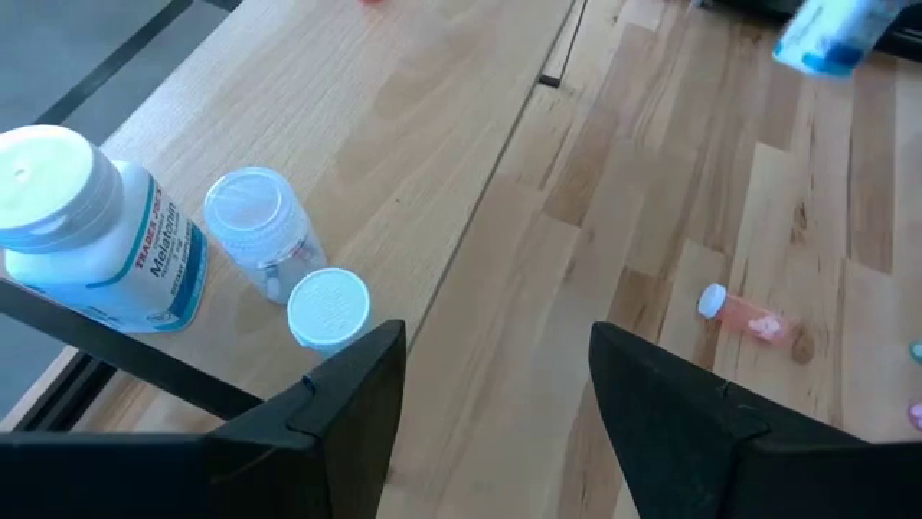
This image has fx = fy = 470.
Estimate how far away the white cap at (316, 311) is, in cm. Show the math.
Physical size ≈ 2.6 cm
Opposite edges: (287, 311), (369, 311)
Size in the image = 369 − 287 = 82 px
Depth = focal length × physical size / size in the image = 470 × 2.6 / 82 = 14.9 cm
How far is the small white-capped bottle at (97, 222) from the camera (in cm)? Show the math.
Physical size ≈ 5.4 cm
Opposite edges: (58, 302), (128, 162)
Size in the image = √((128 − 58)² + (302 − 162)²) = 157 px
Depth = focal length × physical size / size in the image = 470 × 5.4 / 157 = 16.2 cm
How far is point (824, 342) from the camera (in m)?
0.371
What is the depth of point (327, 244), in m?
0.225
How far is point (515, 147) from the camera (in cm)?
44.2
